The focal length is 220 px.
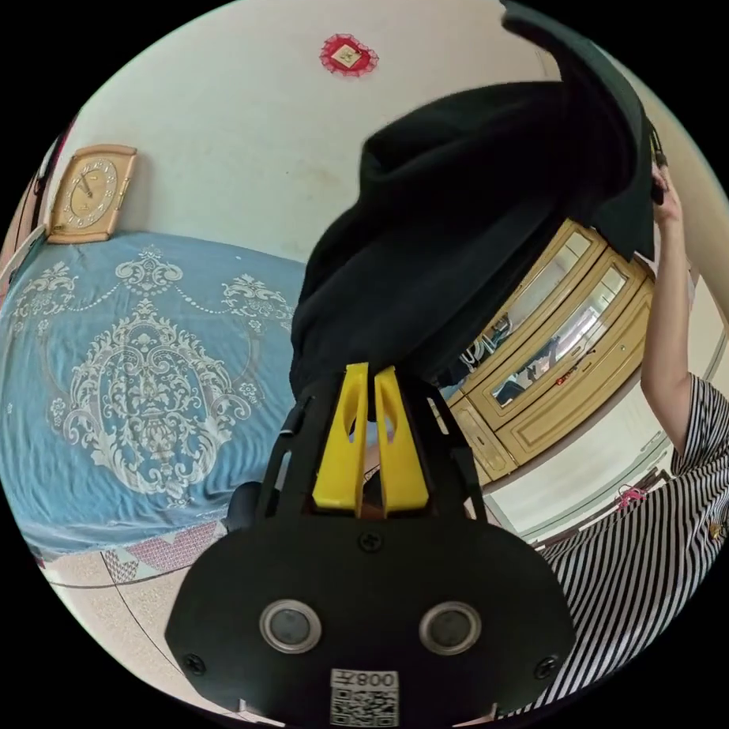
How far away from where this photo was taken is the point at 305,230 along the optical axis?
3.641 ft

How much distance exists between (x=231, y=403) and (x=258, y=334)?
26.6cm

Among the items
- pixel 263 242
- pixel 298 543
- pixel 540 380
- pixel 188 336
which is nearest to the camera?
pixel 298 543

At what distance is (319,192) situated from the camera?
3.159 ft

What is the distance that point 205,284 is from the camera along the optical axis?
623 millimetres

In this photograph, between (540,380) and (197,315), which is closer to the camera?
(197,315)

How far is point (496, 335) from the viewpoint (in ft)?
5.235

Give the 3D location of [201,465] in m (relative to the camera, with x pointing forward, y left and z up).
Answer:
(0.335, 0.318, -0.192)

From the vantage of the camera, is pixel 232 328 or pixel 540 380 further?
pixel 540 380

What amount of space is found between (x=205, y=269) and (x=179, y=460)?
2.271ft

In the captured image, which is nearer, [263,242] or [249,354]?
[249,354]

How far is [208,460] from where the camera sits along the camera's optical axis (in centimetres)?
34.8

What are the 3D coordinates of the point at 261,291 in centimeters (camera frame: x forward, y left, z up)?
(80.2, 40.6, 28.9)

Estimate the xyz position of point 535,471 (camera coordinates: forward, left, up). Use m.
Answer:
(1.298, -1.339, -0.831)

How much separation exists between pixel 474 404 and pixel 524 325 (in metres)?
0.770

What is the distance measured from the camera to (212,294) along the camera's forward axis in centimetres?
61.4

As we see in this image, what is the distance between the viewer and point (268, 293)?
82.6 cm

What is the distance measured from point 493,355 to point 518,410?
1.586 feet

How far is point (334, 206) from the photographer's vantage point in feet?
3.568

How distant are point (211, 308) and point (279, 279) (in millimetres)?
440

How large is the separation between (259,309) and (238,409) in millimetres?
415

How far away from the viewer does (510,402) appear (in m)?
1.513

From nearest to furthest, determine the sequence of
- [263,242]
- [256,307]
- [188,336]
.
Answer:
[188,336] < [256,307] < [263,242]
